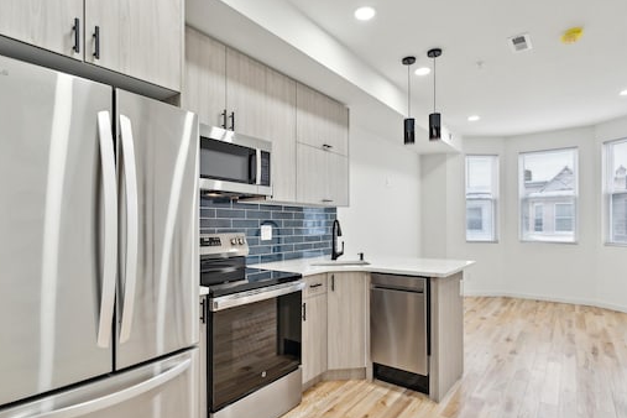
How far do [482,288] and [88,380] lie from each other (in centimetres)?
627

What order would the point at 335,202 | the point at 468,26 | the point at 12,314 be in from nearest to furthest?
1. the point at 12,314
2. the point at 468,26
3. the point at 335,202

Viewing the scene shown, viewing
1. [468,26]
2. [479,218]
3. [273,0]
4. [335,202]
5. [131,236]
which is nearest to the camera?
[131,236]

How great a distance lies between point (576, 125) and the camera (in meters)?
5.73

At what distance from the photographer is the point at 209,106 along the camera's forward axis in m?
2.34

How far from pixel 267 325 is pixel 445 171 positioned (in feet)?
15.3

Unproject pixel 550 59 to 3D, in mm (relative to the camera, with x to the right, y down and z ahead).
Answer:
(2083, -1304, 3406)

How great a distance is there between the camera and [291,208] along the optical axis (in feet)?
11.2

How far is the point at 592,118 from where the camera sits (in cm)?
531

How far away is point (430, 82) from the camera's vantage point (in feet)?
12.8

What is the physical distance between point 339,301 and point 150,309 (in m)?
1.70

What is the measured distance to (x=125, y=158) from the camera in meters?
1.39

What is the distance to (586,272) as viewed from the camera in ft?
18.7

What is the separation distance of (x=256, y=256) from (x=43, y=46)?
6.69 ft

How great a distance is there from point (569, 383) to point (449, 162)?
3876 mm

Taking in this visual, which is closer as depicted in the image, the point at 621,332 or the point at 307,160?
the point at 307,160

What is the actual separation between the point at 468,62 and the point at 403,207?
8.52ft

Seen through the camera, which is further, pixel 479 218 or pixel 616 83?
pixel 479 218

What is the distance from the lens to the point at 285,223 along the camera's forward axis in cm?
334

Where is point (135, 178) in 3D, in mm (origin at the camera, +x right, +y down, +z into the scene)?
(-665, -112, 1408)

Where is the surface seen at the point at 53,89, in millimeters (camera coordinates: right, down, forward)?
(-842, -385, 1228)

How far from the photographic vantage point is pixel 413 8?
2.61 metres

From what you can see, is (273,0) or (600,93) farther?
(600,93)
